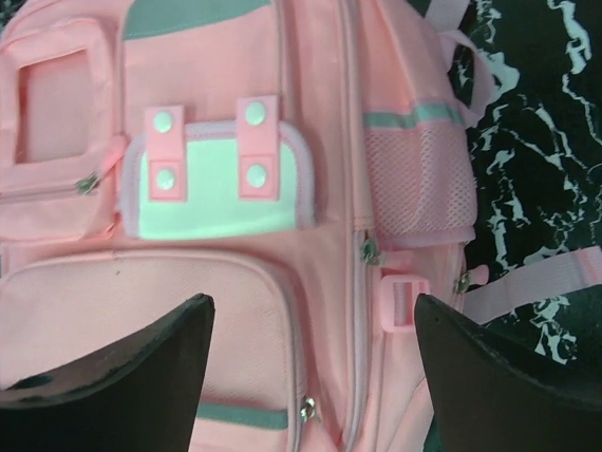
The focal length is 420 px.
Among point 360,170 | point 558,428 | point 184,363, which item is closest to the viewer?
point 558,428

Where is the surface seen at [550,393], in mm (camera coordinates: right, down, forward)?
(41, 28, 66)

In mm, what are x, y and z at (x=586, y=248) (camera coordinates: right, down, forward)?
(193, 15, 269)

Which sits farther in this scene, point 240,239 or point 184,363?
point 240,239

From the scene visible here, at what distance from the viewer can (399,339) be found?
0.223 metres

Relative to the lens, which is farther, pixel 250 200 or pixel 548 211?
pixel 548 211

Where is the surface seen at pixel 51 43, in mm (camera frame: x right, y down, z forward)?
(-173, -126, 292)

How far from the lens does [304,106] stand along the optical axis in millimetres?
220

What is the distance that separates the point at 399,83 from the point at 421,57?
24mm

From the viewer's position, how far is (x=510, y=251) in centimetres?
29.3

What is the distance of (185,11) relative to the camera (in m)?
0.240

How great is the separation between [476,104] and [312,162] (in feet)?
0.524

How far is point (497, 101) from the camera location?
0.292 meters

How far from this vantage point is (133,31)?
0.840ft

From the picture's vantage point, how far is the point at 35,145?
0.300 m

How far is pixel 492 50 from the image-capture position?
0.293m

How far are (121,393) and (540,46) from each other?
0.324 m

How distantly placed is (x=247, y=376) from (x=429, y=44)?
218 mm

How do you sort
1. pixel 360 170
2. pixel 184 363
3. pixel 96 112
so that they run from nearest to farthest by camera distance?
pixel 184 363 < pixel 360 170 < pixel 96 112

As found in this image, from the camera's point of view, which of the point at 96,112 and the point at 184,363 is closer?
the point at 184,363

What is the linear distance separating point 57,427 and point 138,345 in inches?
1.32

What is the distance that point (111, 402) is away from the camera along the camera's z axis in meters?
0.079

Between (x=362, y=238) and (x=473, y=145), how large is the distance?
0.147 m
